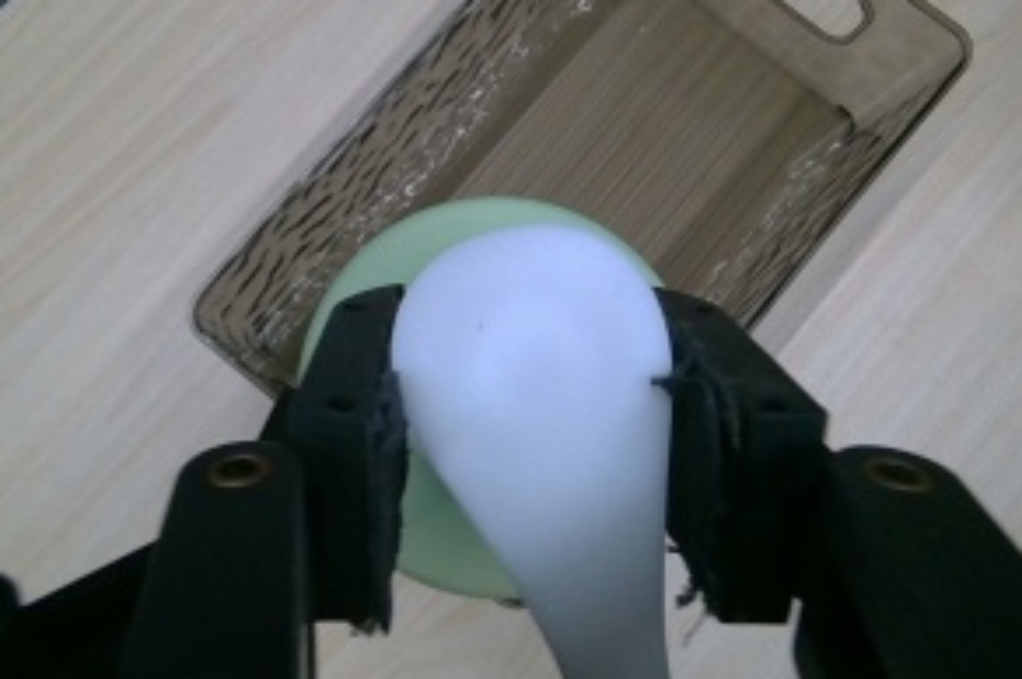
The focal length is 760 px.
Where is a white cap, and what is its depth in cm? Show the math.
Location: (537, 400)
Opposite edges: (440, 479), (667, 477)
Size in the image = √((667 − 440)² + (479 − 477)²) = 227 px
Physical size ≈ 2.8 cm
Depth = focal length × physical size ÷ size in the image = 760 × 2.8 ÷ 227 = 9.4 cm
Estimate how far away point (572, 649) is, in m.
0.10
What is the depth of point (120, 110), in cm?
35.5
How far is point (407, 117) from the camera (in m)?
0.31
